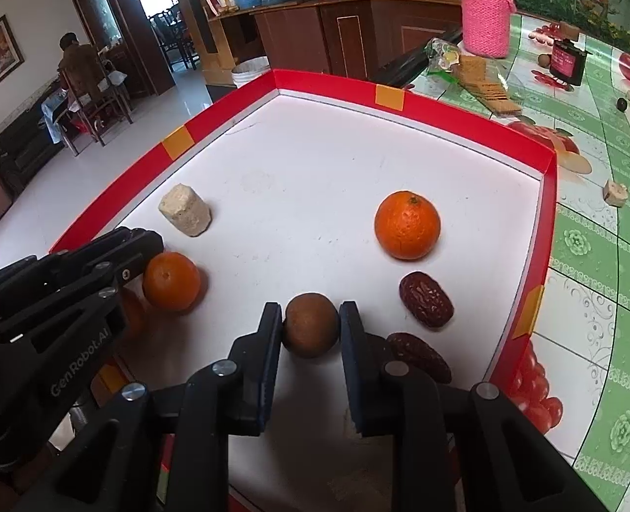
which one closer to camera, the round brown fruit at 312,325 or the orange at 172,281? Answer in a sentence. Answer: Of the round brown fruit at 312,325 and the orange at 172,281, the shallower in depth is the round brown fruit.
which one closer to camera, the pale rough cake at 187,209 or the point at 279,134? Answer in a sentence. Answer: Of the pale rough cake at 187,209 and the point at 279,134, the shallower in depth is the pale rough cake at 187,209.
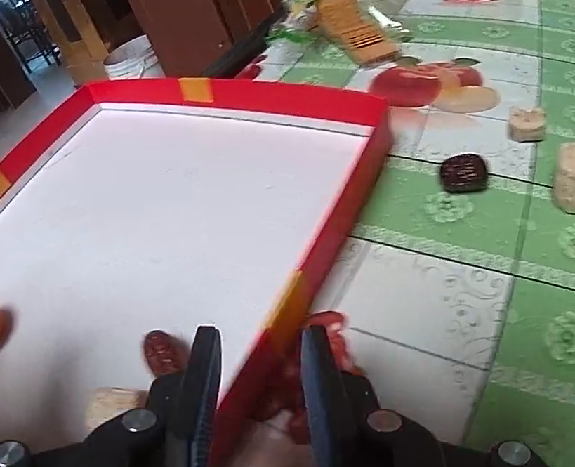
which one closer to camera, the point at 59,29 or the date at 463,173? Answer in a sentence. Answer: Of the point at 59,29 and the date at 463,173, the shallower in depth is the date at 463,173.
which one closer to camera, the point at 91,149 or the point at 128,302? Answer in a sentence. Answer: Of the point at 91,149 and the point at 128,302, the shallower in depth is the point at 128,302.
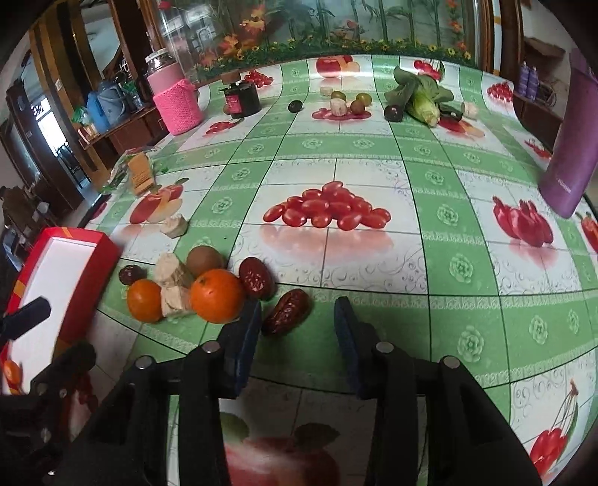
which one closer to camera, the green-and-white fruit-print tablecloth at 374,156 or the wrinkled red date at 287,311? Answer in a sentence. Answer: Of the green-and-white fruit-print tablecloth at 374,156 and the wrinkled red date at 287,311, the shallower in depth is the wrinkled red date.
which one closer to camera, the point at 188,361 or the point at 206,248? Answer in a sentence. Answer: Of the point at 188,361 and the point at 206,248, the shallower in depth is the point at 188,361.
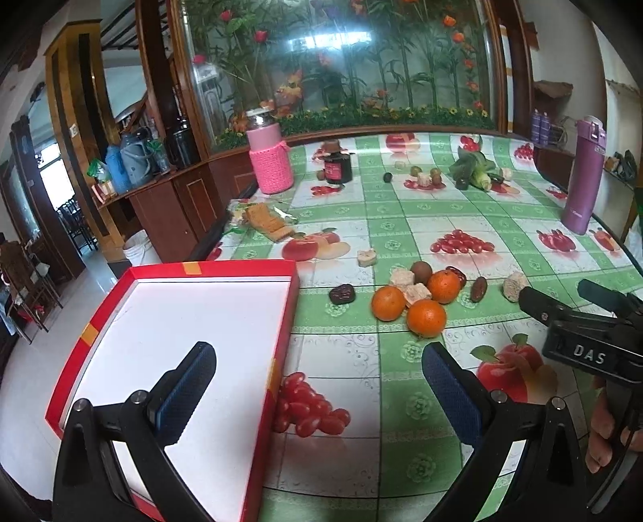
which one closer to camera, the brown round fruit at 421,271 or the wrapped biscuit pack at 267,218? Answer in a sentence. Answer: Of the brown round fruit at 421,271 and the wrapped biscuit pack at 267,218, the shallower in depth is the brown round fruit.
which one closer to camera, the pink knitted-sleeve jar at 270,156 or the point at 495,108? Answer in a sentence. Answer: Of the pink knitted-sleeve jar at 270,156 and the point at 495,108, the shallower in depth is the pink knitted-sleeve jar at 270,156.
